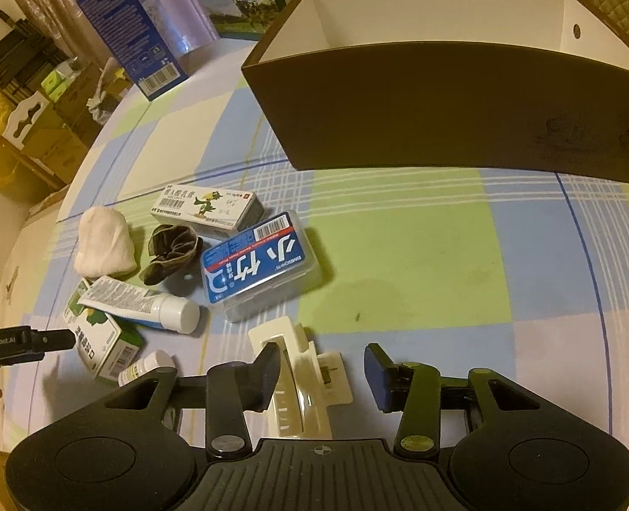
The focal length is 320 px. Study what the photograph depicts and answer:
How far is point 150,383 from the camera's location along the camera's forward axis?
0.080 meters

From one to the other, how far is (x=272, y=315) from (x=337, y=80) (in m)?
0.174

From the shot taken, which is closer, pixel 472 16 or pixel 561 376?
pixel 561 376

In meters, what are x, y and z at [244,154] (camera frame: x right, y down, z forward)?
(-0.077, -0.111, 0.339)

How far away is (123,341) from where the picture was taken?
0.233m

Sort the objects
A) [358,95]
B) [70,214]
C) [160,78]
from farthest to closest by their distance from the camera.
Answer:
[160,78] > [70,214] > [358,95]

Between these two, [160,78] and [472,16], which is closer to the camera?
[472,16]

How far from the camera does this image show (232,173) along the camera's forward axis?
32.8 centimetres

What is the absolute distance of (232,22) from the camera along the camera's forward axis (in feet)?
1.651

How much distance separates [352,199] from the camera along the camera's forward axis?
0.870ft

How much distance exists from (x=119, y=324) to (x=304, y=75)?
250 millimetres

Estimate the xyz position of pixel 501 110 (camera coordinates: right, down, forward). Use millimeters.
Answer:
(130, -105, 184)

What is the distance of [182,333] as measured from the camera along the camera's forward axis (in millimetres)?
233

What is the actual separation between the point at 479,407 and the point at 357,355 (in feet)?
0.461

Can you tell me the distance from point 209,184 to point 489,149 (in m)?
0.275

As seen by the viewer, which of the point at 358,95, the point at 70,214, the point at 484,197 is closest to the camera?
the point at 358,95

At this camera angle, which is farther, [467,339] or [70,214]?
[70,214]

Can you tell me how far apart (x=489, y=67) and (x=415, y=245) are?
0.454 ft

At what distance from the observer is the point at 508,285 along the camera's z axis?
0.192m

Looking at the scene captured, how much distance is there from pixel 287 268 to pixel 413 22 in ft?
1.203

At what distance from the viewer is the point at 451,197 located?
0.781 feet

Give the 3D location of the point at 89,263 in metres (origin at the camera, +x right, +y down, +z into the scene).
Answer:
(-0.246, 0.005, 0.291)

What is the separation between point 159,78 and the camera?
1.607 ft
